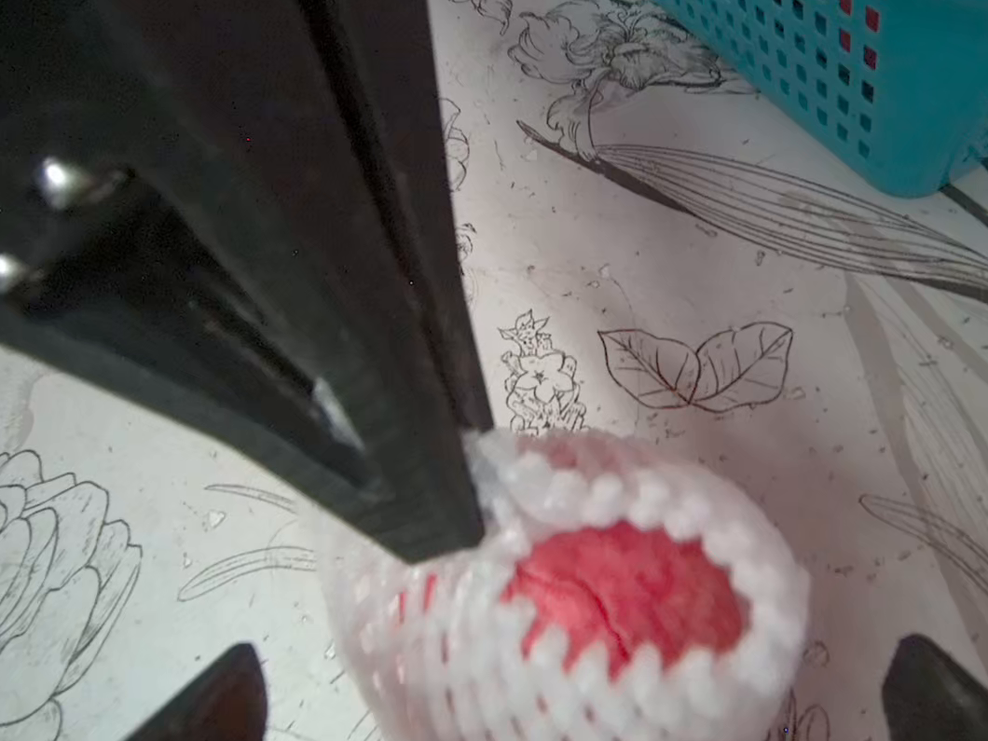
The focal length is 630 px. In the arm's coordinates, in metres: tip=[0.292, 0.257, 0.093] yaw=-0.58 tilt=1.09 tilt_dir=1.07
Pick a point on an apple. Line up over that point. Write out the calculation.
Apple: pixel (623, 596)
Spot straight below the gripper: (578, 681)
Gap right in the image ≈ 0.008 m
Gap up in the image ≈ 0.006 m
Image right, in the arm's axes = (cos(yaw), sin(yaw)) = (cos(-0.58), sin(-0.58)) = (0.836, -0.548)
Image up, in the arm's axes = (-sin(yaw), cos(yaw)) = (0.548, 0.836)
Move = gap right × image right + gap up × image up = 0.008 × (0.836, -0.548) + 0.006 × (0.548, 0.836) = (0.010, 0.001) m
Goal = tip + move = (0.292, 0.257) + (0.010, 0.001) = (0.302, 0.258) m
Length of the move = √(0.010² + 0.001²) = 0.010 m
Lined up before the move (within 0.02 m)? 0.010 < 0.02, so yes
